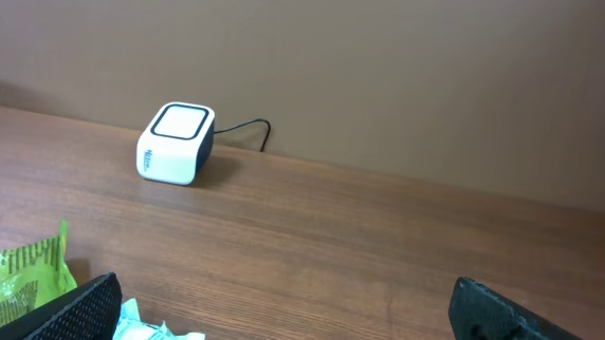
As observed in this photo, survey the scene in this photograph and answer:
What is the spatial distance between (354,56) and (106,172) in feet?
1.389

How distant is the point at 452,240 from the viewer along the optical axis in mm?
468

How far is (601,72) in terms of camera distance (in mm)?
523

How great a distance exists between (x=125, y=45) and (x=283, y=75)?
11.46 inches

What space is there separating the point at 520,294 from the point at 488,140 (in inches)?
10.86

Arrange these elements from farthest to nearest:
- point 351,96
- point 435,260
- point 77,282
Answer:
point 351,96
point 435,260
point 77,282

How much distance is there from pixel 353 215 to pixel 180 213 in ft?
0.767

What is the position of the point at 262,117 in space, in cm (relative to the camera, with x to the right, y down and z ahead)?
(-7.2, -9.5, 61.7)

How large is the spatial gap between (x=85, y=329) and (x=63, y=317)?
0.033ft

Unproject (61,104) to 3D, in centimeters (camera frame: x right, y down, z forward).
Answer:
(-48.2, -13.2, 65.6)

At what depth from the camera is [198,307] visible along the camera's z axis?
0.307m

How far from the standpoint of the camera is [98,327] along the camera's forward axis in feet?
0.269

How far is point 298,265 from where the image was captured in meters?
0.378

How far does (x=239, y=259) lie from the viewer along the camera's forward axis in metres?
0.372

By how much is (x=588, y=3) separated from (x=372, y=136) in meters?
0.343

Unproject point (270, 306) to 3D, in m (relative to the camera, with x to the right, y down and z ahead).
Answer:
(-0.031, 0.128, 0.321)

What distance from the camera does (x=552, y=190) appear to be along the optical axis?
0.607 meters

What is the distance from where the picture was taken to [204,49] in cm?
57.7

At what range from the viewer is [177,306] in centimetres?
30.4

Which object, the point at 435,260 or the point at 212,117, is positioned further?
the point at 212,117

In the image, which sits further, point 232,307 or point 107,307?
point 232,307

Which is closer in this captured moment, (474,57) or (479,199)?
(474,57)

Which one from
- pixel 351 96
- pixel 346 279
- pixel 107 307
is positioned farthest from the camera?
pixel 351 96
